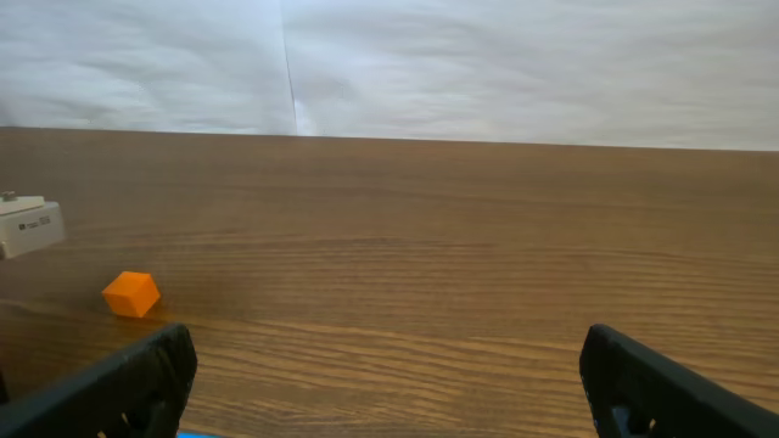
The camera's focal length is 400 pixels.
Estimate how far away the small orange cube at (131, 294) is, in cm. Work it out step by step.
True size ≈ 4.2 cm
Edge pixels: (114, 312), (150, 276)
Size in pixels = sqrt((150 - 114)^2 + (312 - 276)^2) = 51 px
Distance = focal length * true size / size in pixels = 400 * 4.2 / 51 = 32.9 cm
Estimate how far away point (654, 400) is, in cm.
7.2
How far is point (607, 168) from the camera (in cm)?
54.7
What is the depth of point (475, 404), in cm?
26.7
